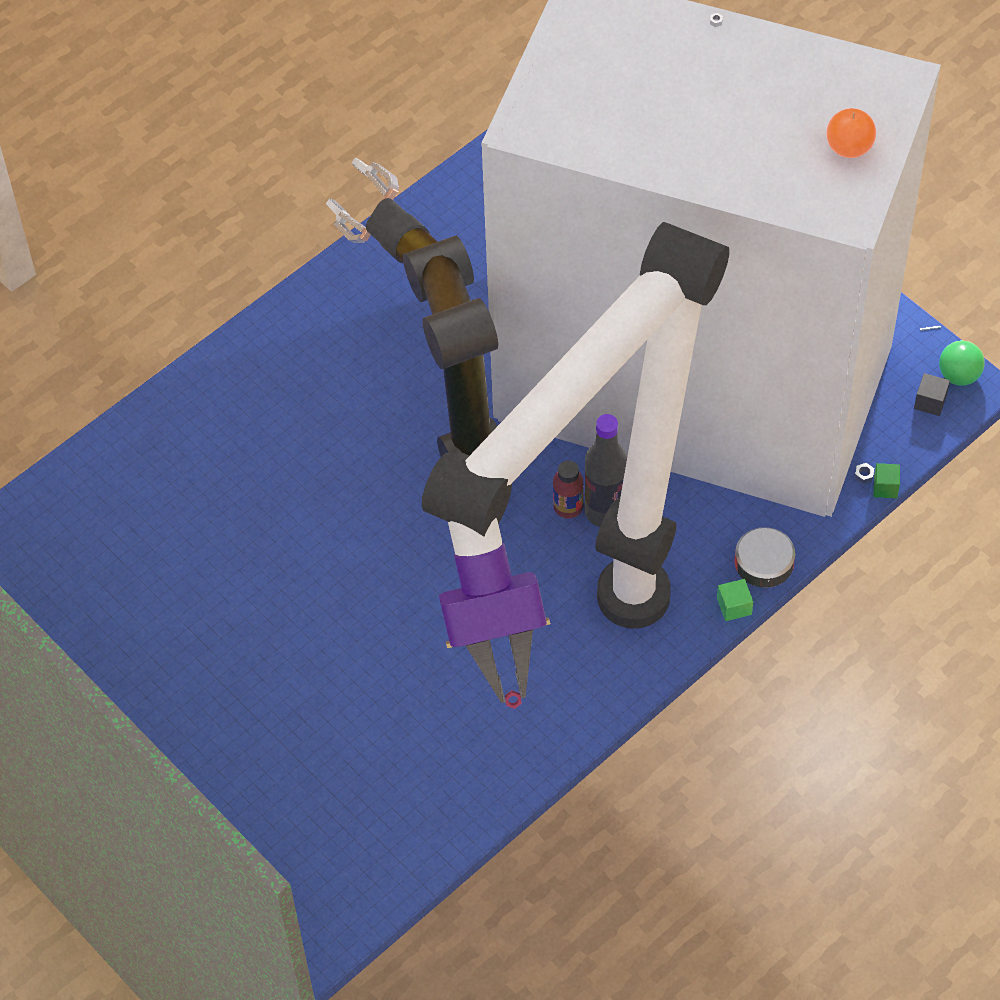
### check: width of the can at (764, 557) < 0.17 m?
Yes

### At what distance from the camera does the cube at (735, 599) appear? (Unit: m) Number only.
3.9

